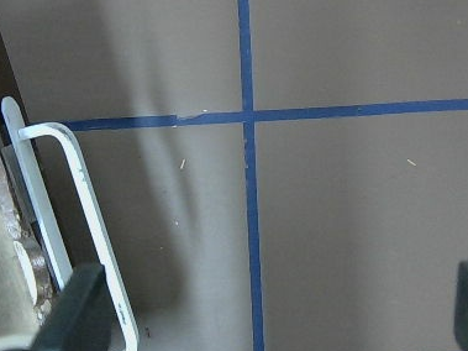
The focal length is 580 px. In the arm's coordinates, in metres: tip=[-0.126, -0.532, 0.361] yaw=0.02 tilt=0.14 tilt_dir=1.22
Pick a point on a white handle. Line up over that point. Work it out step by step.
White handle: pixel (22, 132)
Going straight down, the gripper lands at: (242, 149)
Gap right in the image ≈ -0.136 m
Gap up in the image ≈ 0.028 m
Image right, in the arm's axes = (cos(yaw), sin(yaw)) = (cos(0.02), sin(0.02)) = (1.000, 0.020)
Image up, in the arm's axes = (-sin(yaw), cos(yaw)) = (-0.020, 1.000)
Move = gap right × image right + gap up × image up = -0.136 × (1.000, 0.020) + 0.028 × (-0.020, 1.000) = (-0.137, 0.025) m
Goal = tip + move = (-0.126, -0.532) + (-0.137, 0.025) = (-0.263, -0.507) m
Length of the move = √((-0.137)² + 0.025²) = 0.139 m
Lined up already (within 0.02 m)? 0.139 ≥ 0.02, so no
